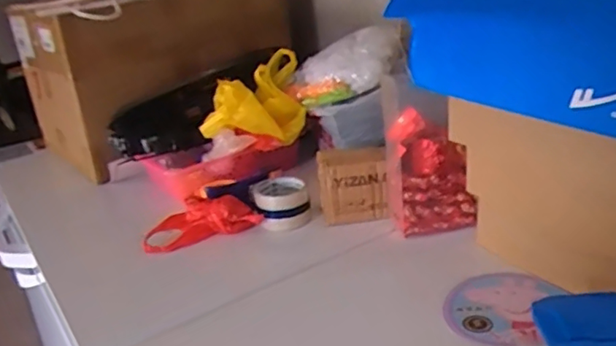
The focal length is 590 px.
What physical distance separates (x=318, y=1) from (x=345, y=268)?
765 millimetres

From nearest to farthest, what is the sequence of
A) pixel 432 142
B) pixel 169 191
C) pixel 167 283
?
pixel 432 142 < pixel 169 191 < pixel 167 283

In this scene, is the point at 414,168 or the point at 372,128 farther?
the point at 372,128

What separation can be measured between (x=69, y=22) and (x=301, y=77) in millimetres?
446

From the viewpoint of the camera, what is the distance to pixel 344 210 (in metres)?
0.954

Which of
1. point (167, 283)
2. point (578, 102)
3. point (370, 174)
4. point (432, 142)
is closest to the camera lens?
point (578, 102)

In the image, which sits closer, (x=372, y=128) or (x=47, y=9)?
(x=372, y=128)

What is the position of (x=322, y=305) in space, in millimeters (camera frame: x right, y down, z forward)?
(22, 197, 874)

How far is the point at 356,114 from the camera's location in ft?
3.607

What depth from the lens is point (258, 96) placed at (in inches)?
43.84

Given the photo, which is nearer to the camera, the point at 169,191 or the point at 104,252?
the point at 169,191

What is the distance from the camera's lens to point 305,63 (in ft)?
3.833

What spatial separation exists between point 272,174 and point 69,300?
83.1cm

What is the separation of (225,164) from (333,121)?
8.65 inches

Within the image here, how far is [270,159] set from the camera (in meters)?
1.112

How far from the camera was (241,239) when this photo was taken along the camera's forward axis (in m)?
0.986

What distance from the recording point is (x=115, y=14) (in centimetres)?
114.0

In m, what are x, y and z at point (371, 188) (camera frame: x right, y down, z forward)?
(0.101, 0.025, 0.944)

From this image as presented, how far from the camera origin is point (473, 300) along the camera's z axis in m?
0.708

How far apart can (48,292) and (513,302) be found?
802mm

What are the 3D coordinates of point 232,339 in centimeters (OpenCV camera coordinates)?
(-10.4, 22.9, 81.0)

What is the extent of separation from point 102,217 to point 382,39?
0.759 meters

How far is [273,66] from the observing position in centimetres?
115.9
